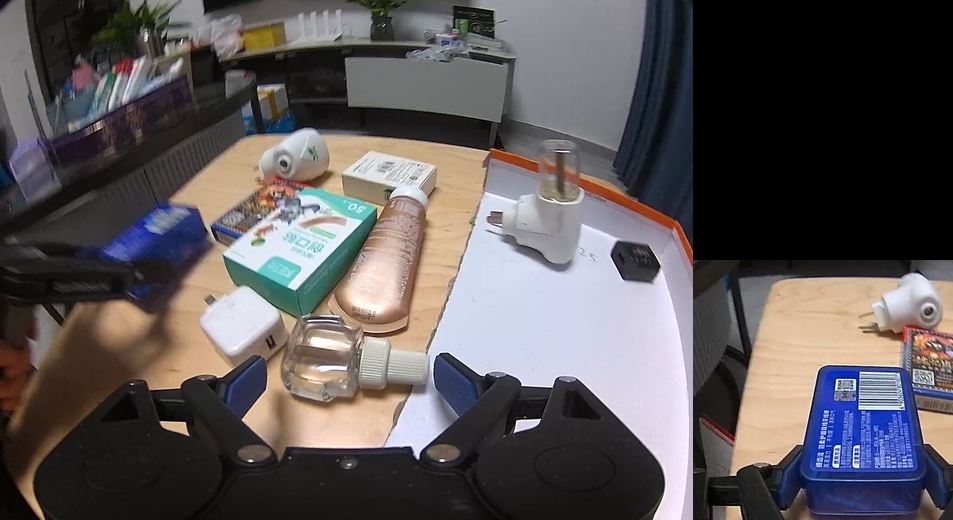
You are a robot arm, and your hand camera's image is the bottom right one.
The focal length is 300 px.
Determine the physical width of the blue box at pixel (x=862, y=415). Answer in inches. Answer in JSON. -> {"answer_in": 2}
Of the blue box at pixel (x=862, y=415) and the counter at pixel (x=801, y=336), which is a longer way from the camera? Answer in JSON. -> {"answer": "counter"}
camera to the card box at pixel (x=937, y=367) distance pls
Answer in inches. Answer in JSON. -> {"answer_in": 9}
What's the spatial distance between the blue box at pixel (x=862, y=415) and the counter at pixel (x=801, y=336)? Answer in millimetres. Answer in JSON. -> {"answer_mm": 175}
